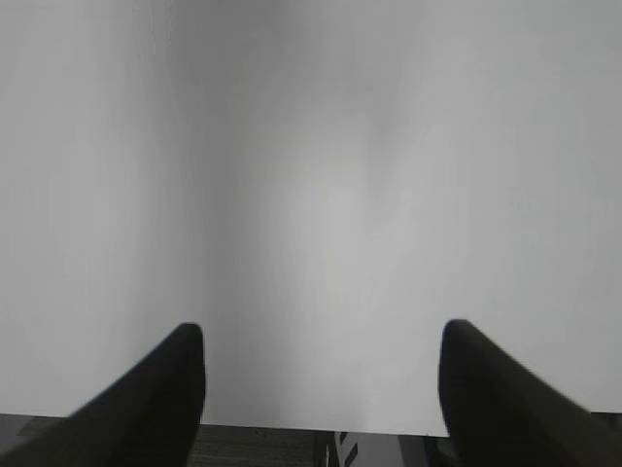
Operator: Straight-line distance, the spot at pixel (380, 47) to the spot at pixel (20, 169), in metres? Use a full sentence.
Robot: A string stretched from the spot at pixel (380, 47) to the spot at pixel (20, 169) would measure 0.235 metres.
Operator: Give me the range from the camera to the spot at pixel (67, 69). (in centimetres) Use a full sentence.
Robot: Measured from the camera, the spot at pixel (67, 69) is 28.3 centimetres away.
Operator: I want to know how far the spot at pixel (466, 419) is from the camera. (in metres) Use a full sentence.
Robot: Along the camera's viewing axis, the spot at pixel (466, 419) is 0.103 metres out.
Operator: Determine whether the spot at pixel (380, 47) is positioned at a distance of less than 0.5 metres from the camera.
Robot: Yep.
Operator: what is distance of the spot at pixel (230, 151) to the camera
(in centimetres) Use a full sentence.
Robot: The range from the camera to the spot at pixel (230, 151) is 27.3 centimetres.
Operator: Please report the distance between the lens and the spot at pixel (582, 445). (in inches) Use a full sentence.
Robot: The spot at pixel (582, 445) appears at a camera distance of 2.7 inches.
